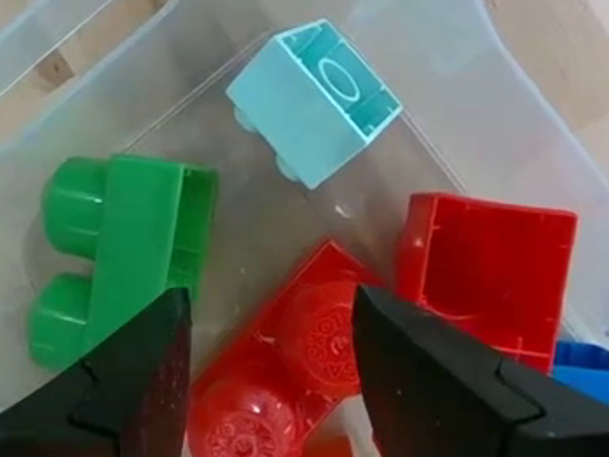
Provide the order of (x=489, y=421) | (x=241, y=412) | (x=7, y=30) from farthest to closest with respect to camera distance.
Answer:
1. (x=7, y=30)
2. (x=241, y=412)
3. (x=489, y=421)

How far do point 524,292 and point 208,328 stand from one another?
0.283 feet

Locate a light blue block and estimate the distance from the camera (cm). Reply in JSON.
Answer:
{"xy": [314, 100], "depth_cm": 13.0}

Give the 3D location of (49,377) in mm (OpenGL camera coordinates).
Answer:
(-79, -46, -167)

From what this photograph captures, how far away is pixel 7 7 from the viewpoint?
15.8 centimetres

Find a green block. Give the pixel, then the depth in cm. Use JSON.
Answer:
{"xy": [117, 252], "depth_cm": 13.2}

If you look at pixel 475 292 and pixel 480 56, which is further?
pixel 480 56

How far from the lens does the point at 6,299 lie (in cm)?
16.5

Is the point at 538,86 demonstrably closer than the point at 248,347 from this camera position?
No

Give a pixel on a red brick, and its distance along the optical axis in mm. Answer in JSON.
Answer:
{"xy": [274, 382], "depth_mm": 134}

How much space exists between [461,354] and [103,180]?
0.093 metres

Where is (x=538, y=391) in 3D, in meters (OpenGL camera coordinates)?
(0.027, -0.019, -0.070)

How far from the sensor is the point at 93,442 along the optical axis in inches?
2.09

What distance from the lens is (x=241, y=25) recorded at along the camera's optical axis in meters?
0.163

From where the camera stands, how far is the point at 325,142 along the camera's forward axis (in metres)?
0.132

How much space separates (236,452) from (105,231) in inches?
2.36

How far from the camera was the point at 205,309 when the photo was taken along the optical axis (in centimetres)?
16.8

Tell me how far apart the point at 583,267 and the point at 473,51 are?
0.070 metres

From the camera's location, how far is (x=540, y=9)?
0.168 metres

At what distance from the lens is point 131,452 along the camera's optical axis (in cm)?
6.2
